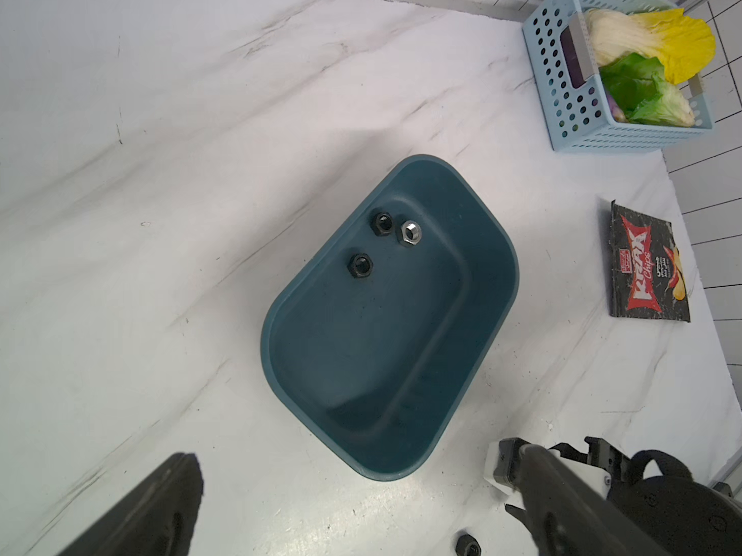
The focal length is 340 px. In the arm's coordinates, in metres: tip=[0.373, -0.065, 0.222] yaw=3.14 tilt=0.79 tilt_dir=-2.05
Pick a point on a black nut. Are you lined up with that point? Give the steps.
Black nut: pixel (467, 547)
Spot straight below the gripper: (244, 391)
Offset right in the picture ≈ 0.210 m
Offset up in the picture ≈ -0.142 m
Picture right, in the arm's axes = (cos(yaw), sin(yaw)) = (cos(3.14), sin(3.14)) = (-1.000, 0.002)
Picture up, in the arm's axes = (-sin(yaw), cos(yaw)) = (-0.002, -1.000)
Move = offset right · picture right + offset up · picture up = 0.210 · (-1.000, 0.002) + (-0.142) · (-0.002, -1.000) = (-0.210, 0.142) m
Target = tip + move = (0.373, -0.065) + (-0.210, 0.142) = (0.163, 0.077) m
Distance to move = √((-0.210)² + 0.142²) = 0.254 m
Lined up (within 0.02 m)? 0.254 ≥ 0.02, so no
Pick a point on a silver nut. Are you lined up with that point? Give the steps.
Silver nut: pixel (410, 232)
Spot straight below the gripper: (244, 391)
Offset right in the picture ≈ 0.160 m
Offset up in the picture ≈ 0.144 m
Picture right, in the arm's axes = (cos(yaw), sin(yaw)) = (cos(3.14), sin(3.14)) = (-1.000, 0.002)
Picture up, in the arm's axes = (-sin(yaw), cos(yaw)) = (-0.002, -1.000)
Move = offset right · picture right + offset up · picture up = 0.160 · (-1.000, 0.002) + 0.144 · (-0.002, -1.000) = (-0.160, -0.144) m
Target = tip + move = (0.373, -0.065) + (-0.160, -0.144) = (0.213, -0.209) m
Distance to move = √((-0.160)² + (-0.144)²) = 0.215 m
Lined up (within 0.02 m)? 0.215 ≥ 0.02, so no
